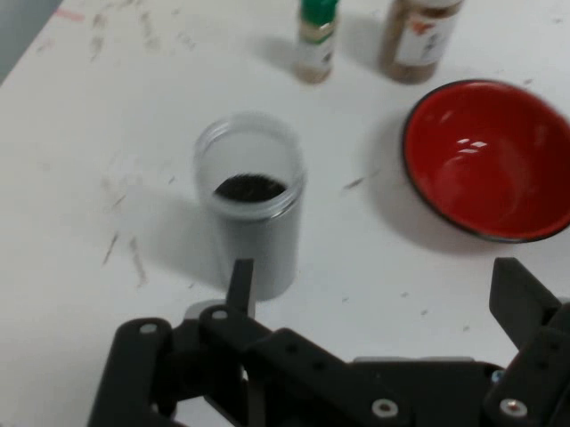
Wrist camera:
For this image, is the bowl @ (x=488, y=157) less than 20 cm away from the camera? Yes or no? No.
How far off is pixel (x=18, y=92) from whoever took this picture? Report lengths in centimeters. 51.8 cm.
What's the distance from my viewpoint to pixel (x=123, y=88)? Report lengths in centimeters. 52.4 cm.
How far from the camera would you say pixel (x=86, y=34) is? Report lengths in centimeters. 55.2 cm.
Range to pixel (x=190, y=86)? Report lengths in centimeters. 52.8 cm.
